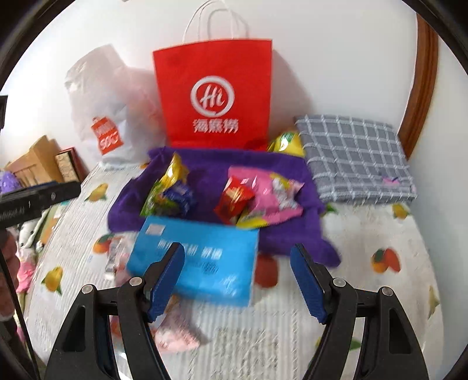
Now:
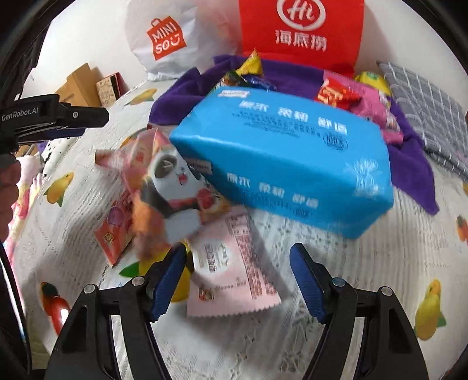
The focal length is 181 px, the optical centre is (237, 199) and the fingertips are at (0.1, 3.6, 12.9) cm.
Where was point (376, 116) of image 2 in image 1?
[268, 207]
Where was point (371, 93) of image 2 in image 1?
[265, 186]
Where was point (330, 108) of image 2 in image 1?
[218, 229]
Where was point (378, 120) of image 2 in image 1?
[271, 210]
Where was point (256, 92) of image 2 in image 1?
[170, 223]
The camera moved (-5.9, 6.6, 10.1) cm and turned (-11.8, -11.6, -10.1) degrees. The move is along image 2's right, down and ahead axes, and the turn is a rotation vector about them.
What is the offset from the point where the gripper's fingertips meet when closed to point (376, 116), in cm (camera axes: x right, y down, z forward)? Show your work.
Match in image 1: (268, 207)
Lens distortion: too large to triangulate
Depth by eye ~ 14.2 cm
Right of the camera ~ 15.7 cm
Down from the camera ~ -9.4 cm
Offset = (right, down, depth) - fingertips = (15.7, -9.4, 14.2) - (0.1, 3.6, 12.9) = (15.6, -13.0, 1.3) cm
Between the fingers? no
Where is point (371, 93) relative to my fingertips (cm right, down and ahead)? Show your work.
Match in image 1: (265, 186)
Lens distortion: too large to triangulate
Depth by eye ~ 13.8 cm
Right of the camera ~ 15.5 cm
Down from the camera ~ -12.2 cm
Offset = (right, down, depth) - fingertips = (15.5, -12.2, 13.8) - (0.1, 3.6, 12.9) = (15.4, -15.8, 0.9) cm
Between the fingers? no
